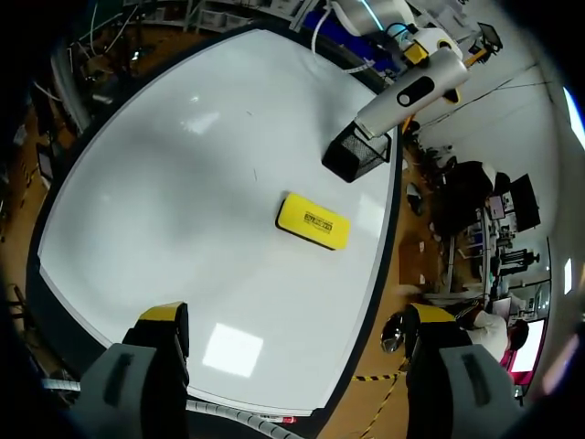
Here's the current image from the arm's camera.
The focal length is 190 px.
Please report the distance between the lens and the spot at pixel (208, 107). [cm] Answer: Around 27.0 centimetres
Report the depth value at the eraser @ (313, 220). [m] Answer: Around 0.272 metres
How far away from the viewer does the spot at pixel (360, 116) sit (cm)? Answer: Around 23.4 centimetres
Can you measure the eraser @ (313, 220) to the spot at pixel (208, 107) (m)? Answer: Around 0.270 metres
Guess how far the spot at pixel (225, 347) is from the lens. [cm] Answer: Around 20.6 centimetres
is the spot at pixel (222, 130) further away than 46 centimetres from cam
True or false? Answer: False
